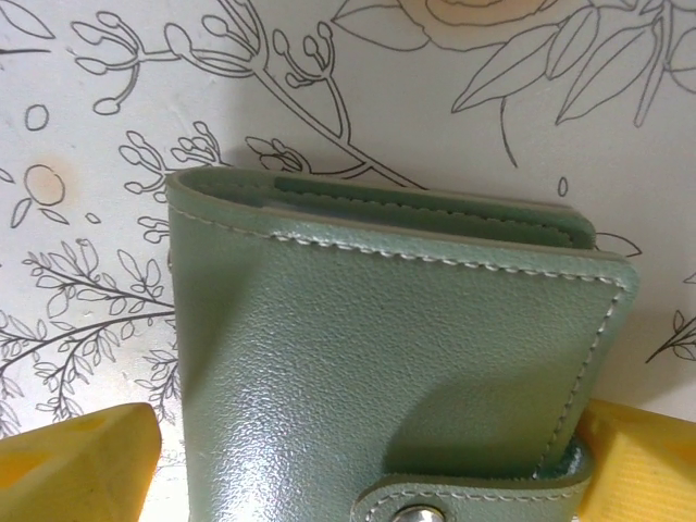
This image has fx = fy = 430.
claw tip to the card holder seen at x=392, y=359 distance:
3.4 centimetres
